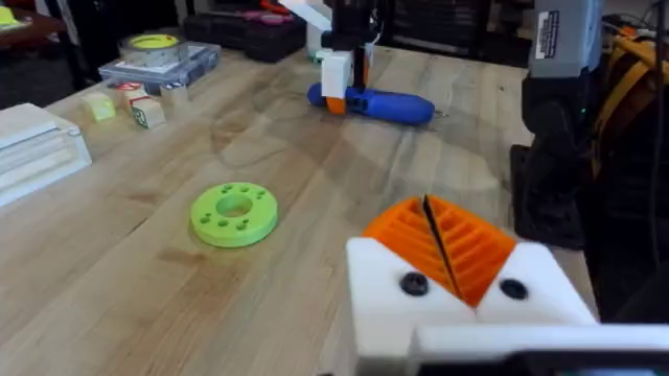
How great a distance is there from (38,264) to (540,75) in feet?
1.730

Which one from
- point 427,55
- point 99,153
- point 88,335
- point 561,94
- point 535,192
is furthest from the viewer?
point 427,55

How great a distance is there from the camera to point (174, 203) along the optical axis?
1.406 ft

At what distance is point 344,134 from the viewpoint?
0.573 metres

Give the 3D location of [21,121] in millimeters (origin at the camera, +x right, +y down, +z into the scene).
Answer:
(-368, -83, 452)

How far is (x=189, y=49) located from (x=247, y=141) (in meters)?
0.314

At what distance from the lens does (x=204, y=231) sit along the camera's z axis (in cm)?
37.1

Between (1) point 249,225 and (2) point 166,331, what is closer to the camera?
(2) point 166,331

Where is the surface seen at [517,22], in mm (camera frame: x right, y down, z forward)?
(864, -786, 1764)

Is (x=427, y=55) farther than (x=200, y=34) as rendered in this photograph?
Yes

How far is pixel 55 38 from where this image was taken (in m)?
3.030

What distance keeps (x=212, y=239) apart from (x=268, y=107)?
1.057 ft

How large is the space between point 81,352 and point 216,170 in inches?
9.79

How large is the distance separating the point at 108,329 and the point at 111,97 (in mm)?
461

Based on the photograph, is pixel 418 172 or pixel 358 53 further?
pixel 358 53

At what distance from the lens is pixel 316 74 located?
75.9 cm

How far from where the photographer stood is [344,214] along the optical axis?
0.430 m

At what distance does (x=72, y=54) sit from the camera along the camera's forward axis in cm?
245.4

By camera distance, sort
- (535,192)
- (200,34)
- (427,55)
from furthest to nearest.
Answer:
(427,55)
(200,34)
(535,192)

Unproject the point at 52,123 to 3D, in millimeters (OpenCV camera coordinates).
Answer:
(-333, -81, 454)

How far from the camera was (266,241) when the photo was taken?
0.389 m

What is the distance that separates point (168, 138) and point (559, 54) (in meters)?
0.489

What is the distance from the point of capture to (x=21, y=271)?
34.4 centimetres
